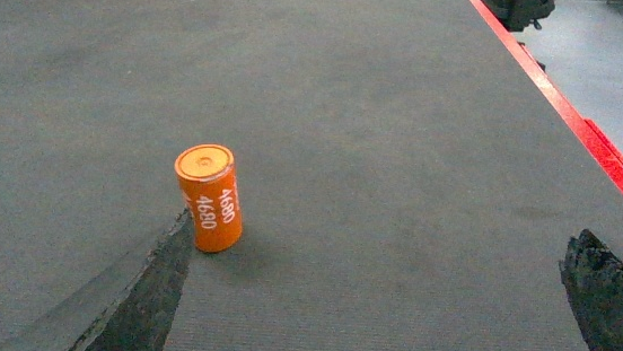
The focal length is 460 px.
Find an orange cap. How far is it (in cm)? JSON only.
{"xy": [208, 199], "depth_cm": 34.9}
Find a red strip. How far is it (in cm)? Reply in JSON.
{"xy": [554, 94], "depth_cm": 65.7}
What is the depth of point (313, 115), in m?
0.592
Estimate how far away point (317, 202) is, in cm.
43.9
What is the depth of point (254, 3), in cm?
102.2
